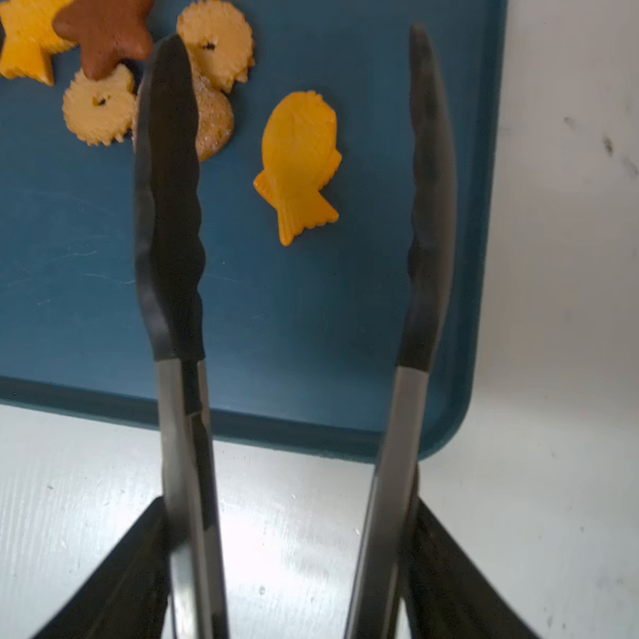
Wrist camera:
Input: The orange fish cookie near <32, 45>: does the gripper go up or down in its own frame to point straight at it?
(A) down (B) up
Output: B
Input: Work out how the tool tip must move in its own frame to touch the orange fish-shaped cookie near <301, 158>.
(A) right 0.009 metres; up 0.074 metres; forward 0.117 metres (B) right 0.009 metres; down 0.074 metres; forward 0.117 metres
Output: A
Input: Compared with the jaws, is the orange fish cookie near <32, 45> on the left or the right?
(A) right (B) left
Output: B
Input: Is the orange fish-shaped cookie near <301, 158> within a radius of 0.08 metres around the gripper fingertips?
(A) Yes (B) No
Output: B
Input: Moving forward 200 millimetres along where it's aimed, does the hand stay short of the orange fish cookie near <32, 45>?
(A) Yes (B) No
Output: B
